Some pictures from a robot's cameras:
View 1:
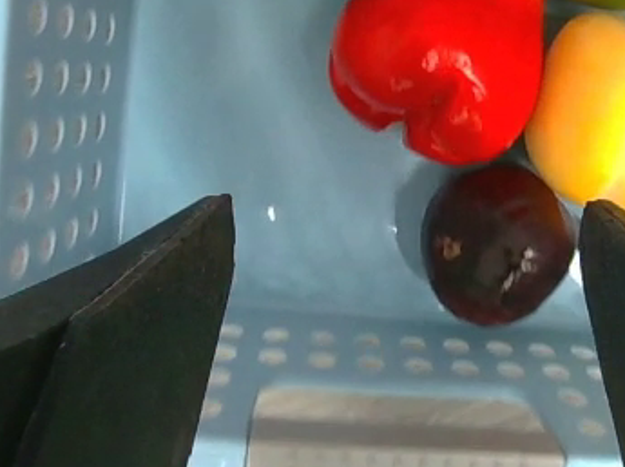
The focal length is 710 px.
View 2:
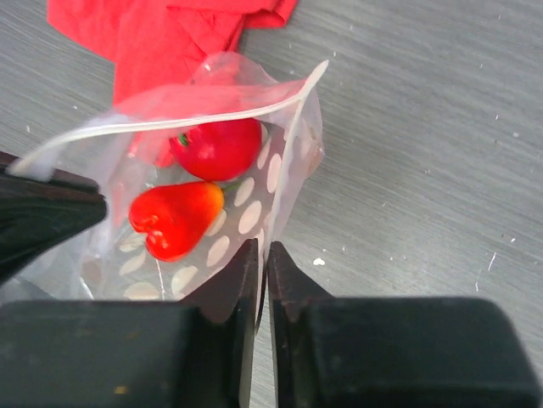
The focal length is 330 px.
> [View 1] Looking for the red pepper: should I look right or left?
Right
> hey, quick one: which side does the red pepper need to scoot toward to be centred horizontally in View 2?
Right
